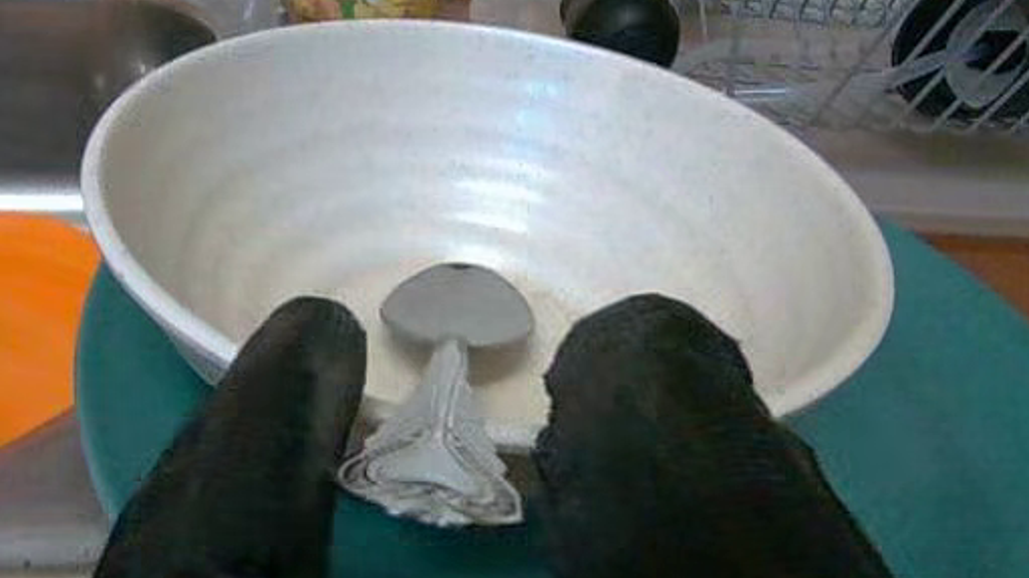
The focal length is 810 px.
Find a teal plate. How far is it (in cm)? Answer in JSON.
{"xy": [933, 397], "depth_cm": 20.3}
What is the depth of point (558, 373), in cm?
9.1
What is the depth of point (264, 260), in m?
0.21
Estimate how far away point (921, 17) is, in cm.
38.1
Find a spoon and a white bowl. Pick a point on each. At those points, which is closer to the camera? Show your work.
Spoon: at (431, 468), depth ~ 9.8 cm
White bowl: at (329, 160), depth ~ 22.9 cm
Comparison: 9.8 < 22.9
Closer to the camera: spoon
